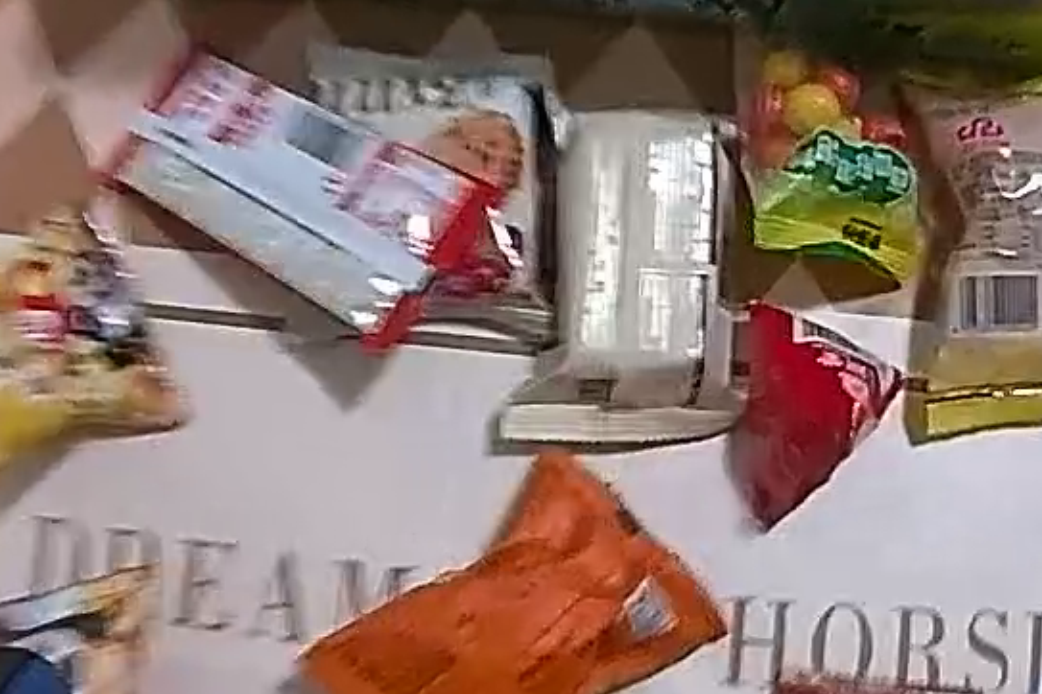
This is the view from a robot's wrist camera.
A curtain is raised over the photo from its bottom edge. Which of the white pack or the orange pouch gets covered first?
A: the white pack
B: the orange pouch

B

Imagine showing someone this image flipped left-to-right; which object would they see farther right, the orange pouch or the red-white packet at 315,208?
A: the red-white packet
B: the orange pouch

A

If this shot were printed on clear film and looked at from the front, would the white pack appear on the left or right of the red-white packet at 315,208?
A: left
B: right

B

In standard image coordinates, where y grows downward, which of the white pack or the orange pouch has the smaller y value?
A: the white pack
B: the orange pouch

A

